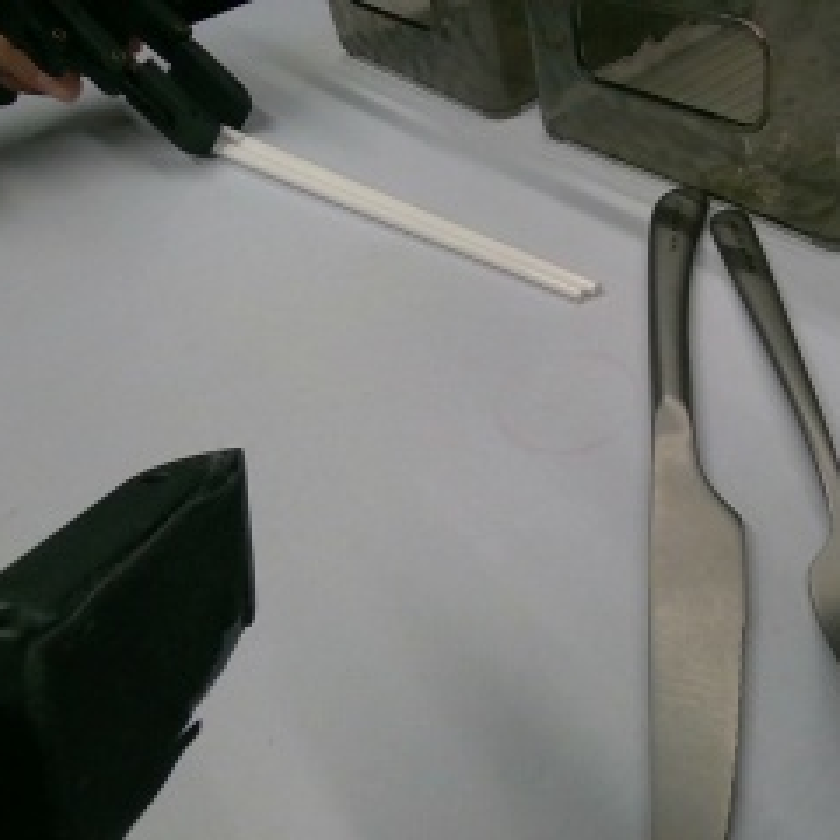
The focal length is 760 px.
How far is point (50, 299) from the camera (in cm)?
29.6
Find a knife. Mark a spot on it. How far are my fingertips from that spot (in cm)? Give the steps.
Where the fingertips would meet: at (587, 464), depth ≈ 11.2 cm
Knife: at (694, 561), depth ≈ 16.8 cm
Ahead = object depth - fingertip depth = 16.8 - 11.2 = 5.6 cm
Right of the fingertips ≈ 2.8 cm
Down from the fingertips ≈ 2.5 cm
Total distance = sqrt(ahead^2 + right^2 + down^2) = sqrt(5.6^2 + 2.8^2 + 2.5^2) = 6.7 cm
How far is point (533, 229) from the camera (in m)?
0.27
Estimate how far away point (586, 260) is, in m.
0.25
